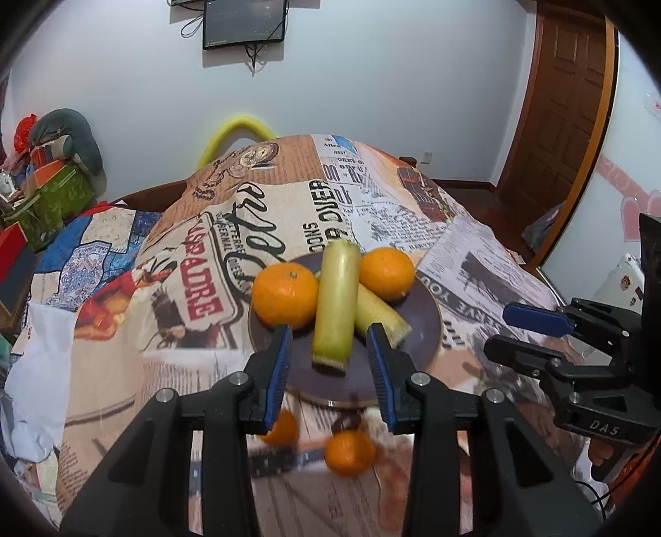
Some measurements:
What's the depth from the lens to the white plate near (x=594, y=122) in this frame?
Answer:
Not visible
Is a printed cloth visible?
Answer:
Yep
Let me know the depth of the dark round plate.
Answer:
Approx. 247mm
